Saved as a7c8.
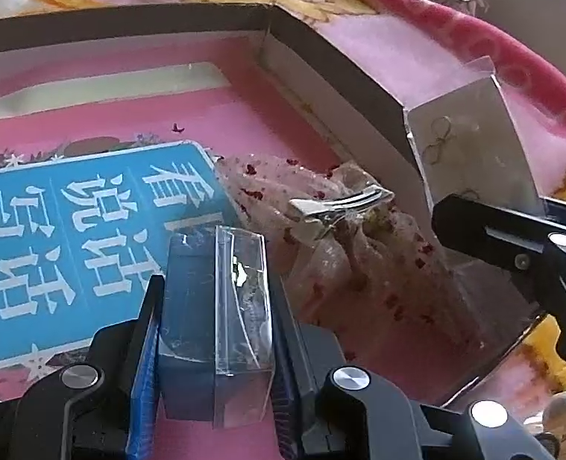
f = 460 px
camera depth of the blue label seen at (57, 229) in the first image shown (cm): 14.9
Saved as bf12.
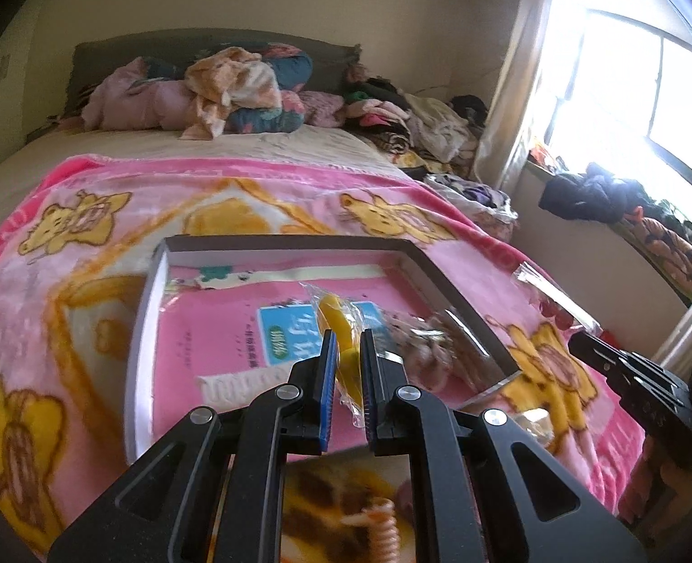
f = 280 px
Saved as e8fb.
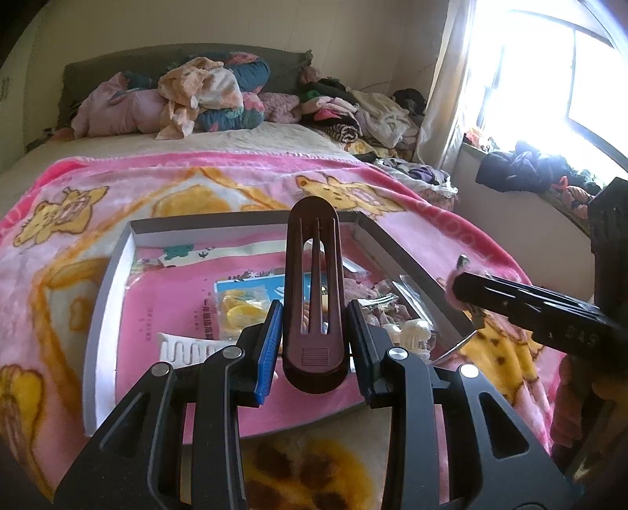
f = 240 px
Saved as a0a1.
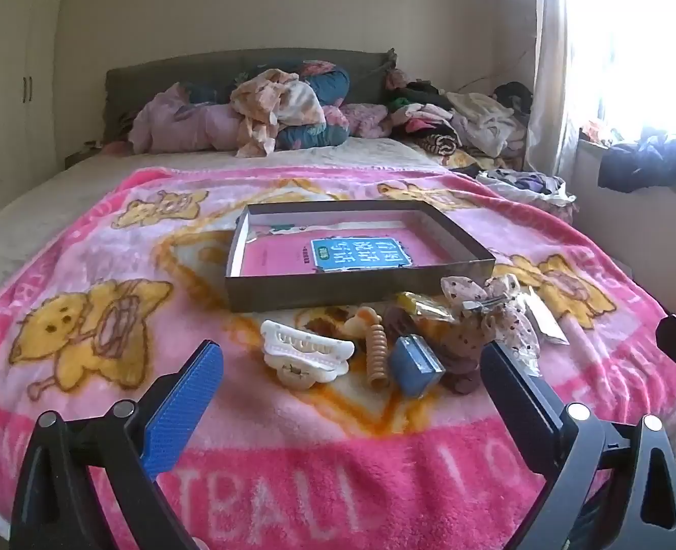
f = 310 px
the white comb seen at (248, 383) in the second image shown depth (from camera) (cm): 15.3
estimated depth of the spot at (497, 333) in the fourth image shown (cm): 24.7
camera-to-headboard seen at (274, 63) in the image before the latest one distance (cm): 146.7
